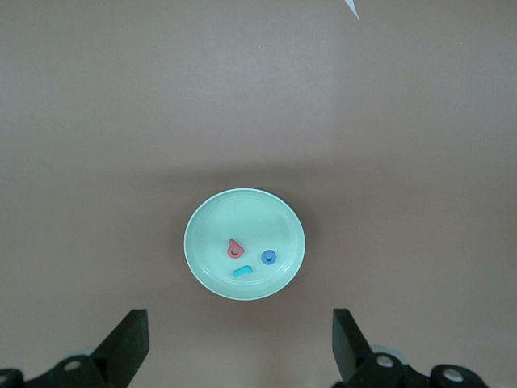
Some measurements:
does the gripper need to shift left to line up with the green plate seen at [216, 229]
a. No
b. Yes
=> b.
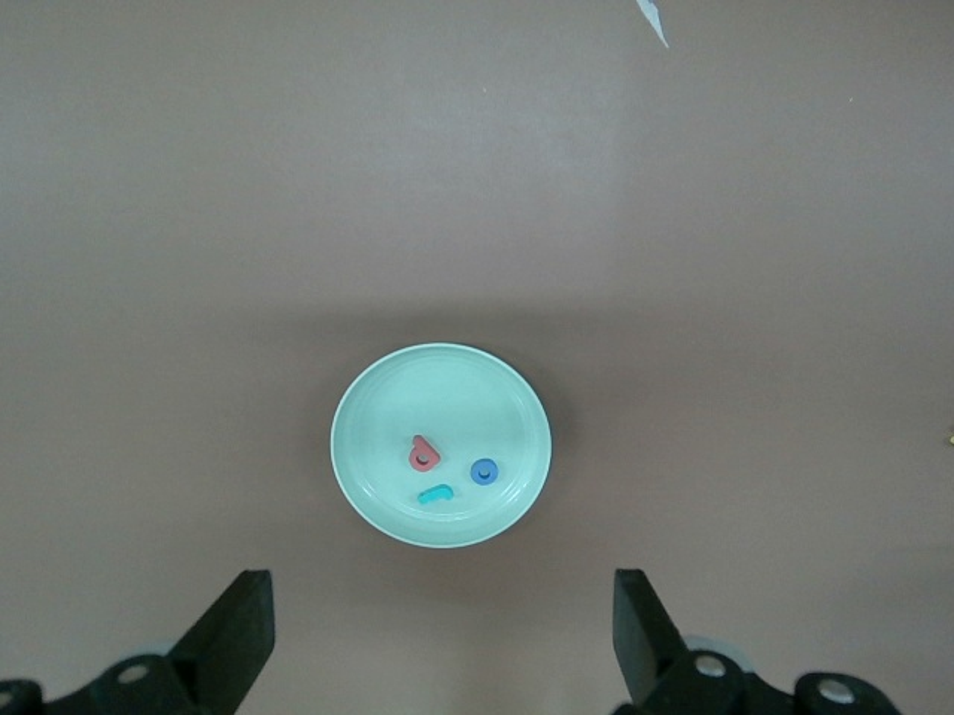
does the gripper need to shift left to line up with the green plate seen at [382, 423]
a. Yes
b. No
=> a.
